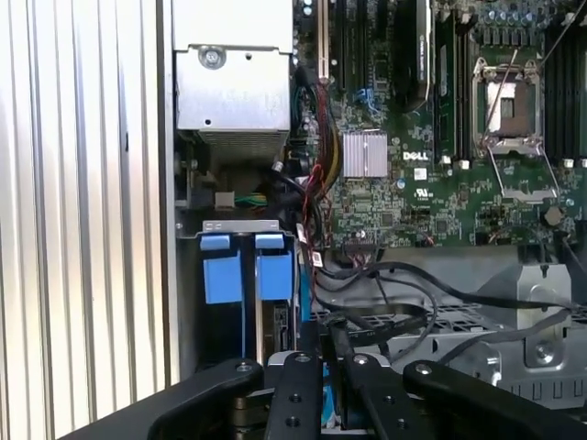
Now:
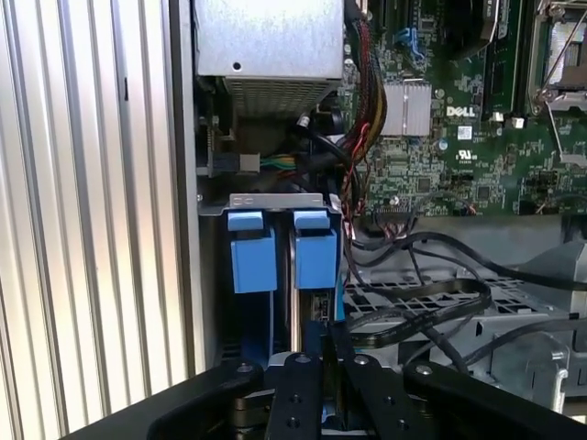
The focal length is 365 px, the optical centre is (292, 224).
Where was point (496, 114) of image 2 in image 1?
[444, 157]
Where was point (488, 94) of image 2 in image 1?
[437, 141]
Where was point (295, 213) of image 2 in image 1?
[256, 235]
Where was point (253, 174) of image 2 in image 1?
[230, 210]
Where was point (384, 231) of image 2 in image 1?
[353, 261]
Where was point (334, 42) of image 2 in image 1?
[282, 103]
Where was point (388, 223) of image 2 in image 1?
[356, 254]
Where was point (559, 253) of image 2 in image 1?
[504, 276]
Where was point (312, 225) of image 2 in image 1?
[269, 245]
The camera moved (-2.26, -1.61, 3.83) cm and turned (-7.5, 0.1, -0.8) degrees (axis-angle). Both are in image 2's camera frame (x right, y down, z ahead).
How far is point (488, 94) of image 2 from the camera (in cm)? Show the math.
Match in image 1: (437, 141)
Lens distortion: small
Corrected for the turn = (437, 141) rotated by (7.5, -0.1, 0.8) degrees = (443, 91)
Disparity in x = 443 - 488 = -45 px
Pixels from centre = 443 - 292 = 151 px
Depth = (focal length * move right - pixels from centre * move ahead) / disparity = (365 * (-2.26) - 151 * 3.83) / (-45) = (-824.9 - 578.33) / (-45) = -1403.23 / (-45) = 31.2 cm
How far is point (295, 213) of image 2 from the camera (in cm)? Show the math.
Match in image 1: (256, 235)
Lens distortion: small
Corrected for the turn = (256, 235) rotated by (7.5, -0.1, 0.8) degrees = (255, 187)
Disparity in x = 255 - 295 = -40 px
Pixels from centre = 255 - 292 = -37 px
Depth = (focal length * move right - pixels from centre * move ahead) / disparity = (365 * (-2.26) - (-37) * 3.83) / (-40) = (-824.9 - (-141.71)) / (-40) = -683.19 / (-40) = 17.1 cm
